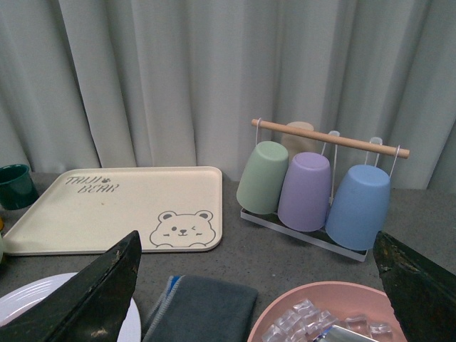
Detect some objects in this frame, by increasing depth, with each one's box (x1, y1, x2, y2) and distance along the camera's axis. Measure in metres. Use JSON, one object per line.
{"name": "clear plastic ice cube", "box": [274, 309, 304, 335], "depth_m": 0.291}
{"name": "clear plastic ice cube", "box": [345, 314, 371, 338], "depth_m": 0.299}
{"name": "clear plastic ice cube", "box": [293, 299, 314, 316], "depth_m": 0.300}
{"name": "pink bowl", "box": [248, 281, 407, 342], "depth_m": 0.306}
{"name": "white plate", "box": [0, 273, 141, 342], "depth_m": 0.365}
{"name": "dark gray cloth", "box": [142, 276, 258, 342], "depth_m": 0.368}
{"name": "blue cup", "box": [326, 165, 390, 251], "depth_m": 0.379}
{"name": "purple cup", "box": [278, 152, 331, 232], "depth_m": 0.420}
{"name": "green cup", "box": [237, 141, 289, 214], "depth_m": 0.454}
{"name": "cup drying rack", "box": [240, 118, 410, 262], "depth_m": 0.476}
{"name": "beige cup", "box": [281, 121, 317, 162], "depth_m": 0.518}
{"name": "green cup", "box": [0, 164, 38, 210], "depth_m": 0.571}
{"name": "cream bear tray", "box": [4, 167, 222, 255], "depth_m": 0.572}

